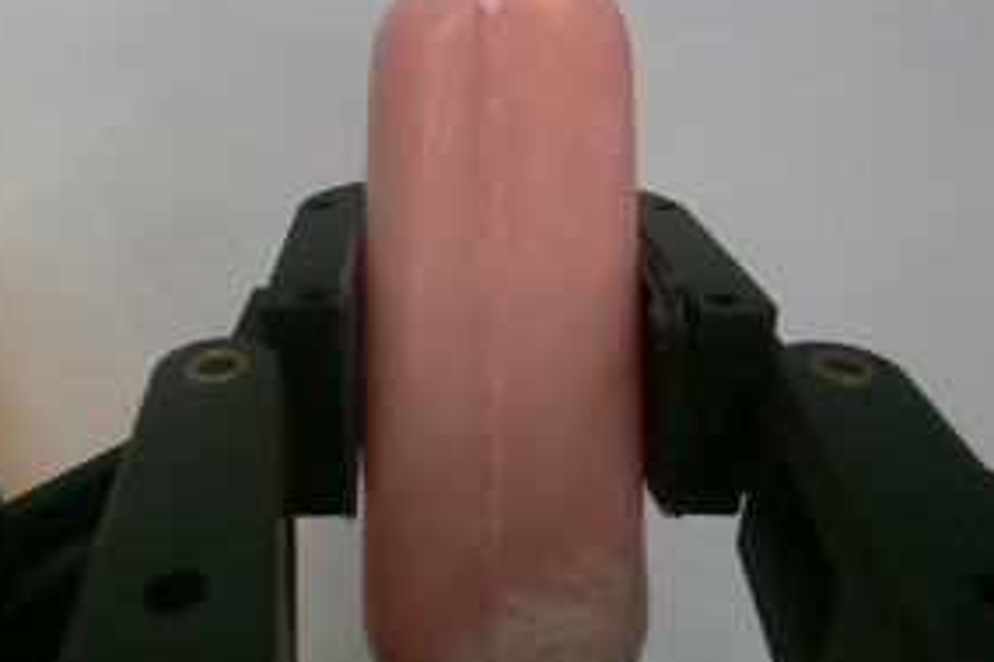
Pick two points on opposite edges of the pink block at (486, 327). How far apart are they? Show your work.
Real size ≈ 3.1 cm
Opposite edges: (365, 327), (638, 327)
Size in pixels = 638 - 365 = 273 px
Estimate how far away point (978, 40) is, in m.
0.243
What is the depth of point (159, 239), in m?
0.213
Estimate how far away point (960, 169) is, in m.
0.231
